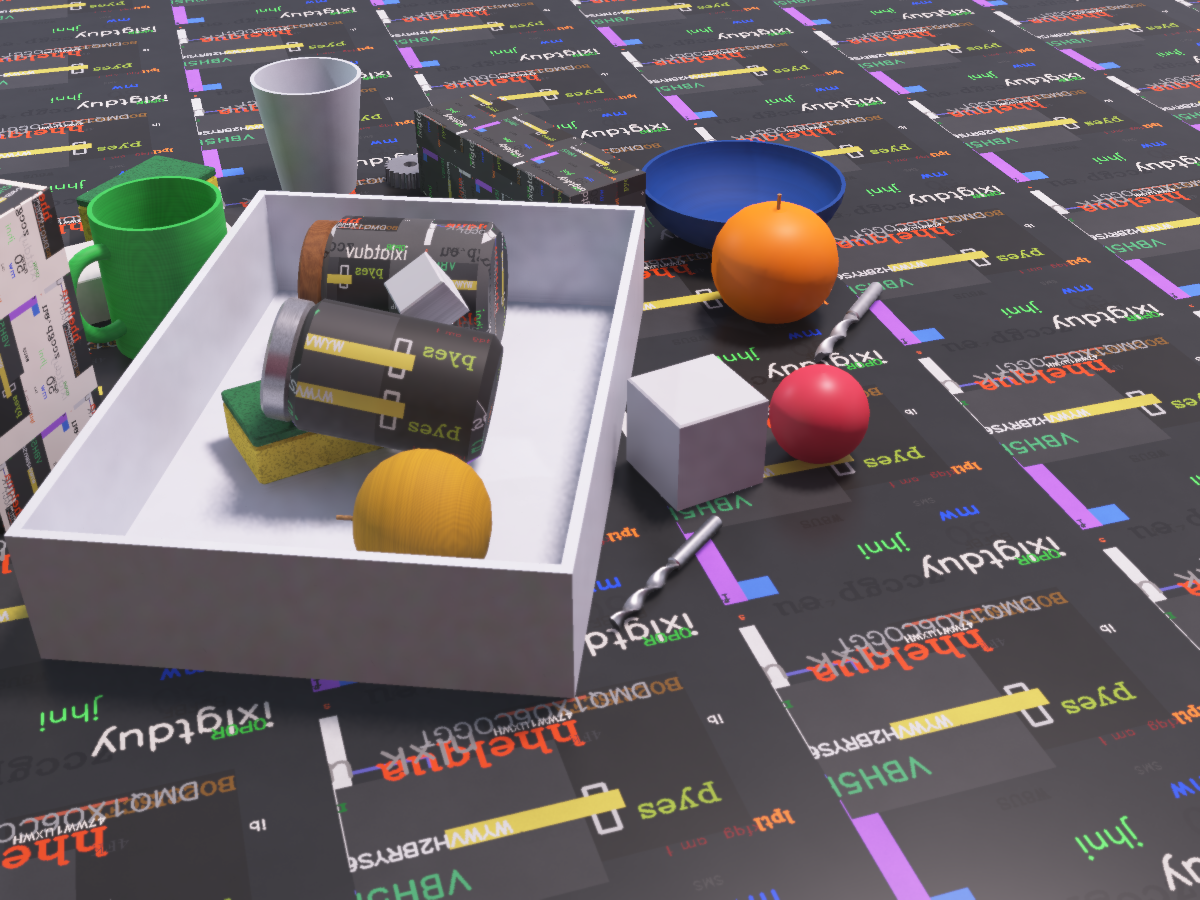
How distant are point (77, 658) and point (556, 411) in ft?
1.02

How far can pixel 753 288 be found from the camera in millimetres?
917

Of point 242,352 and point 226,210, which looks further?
point 226,210

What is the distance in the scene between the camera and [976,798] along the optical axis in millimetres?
615

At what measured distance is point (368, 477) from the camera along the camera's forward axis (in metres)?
0.70

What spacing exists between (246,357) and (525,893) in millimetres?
463

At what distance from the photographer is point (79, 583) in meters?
0.66

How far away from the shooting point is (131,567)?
0.65m

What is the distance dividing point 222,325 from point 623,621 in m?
0.35

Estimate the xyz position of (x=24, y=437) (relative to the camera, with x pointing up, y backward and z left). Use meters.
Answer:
(0.007, -0.767, 0.309)

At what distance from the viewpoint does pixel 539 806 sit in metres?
0.61

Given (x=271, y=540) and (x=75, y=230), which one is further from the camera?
(x=75, y=230)

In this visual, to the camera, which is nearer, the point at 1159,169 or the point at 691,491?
the point at 691,491

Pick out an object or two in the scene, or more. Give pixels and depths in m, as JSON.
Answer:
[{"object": "cube", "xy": [426, 292], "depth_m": 0.817}, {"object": "mug", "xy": [150, 254], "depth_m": 0.874}]

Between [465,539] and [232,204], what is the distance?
0.54 m

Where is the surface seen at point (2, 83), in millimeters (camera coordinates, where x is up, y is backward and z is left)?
(345, -1345, 563)

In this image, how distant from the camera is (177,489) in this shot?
80.0 centimetres

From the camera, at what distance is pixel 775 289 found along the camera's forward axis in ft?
3.00
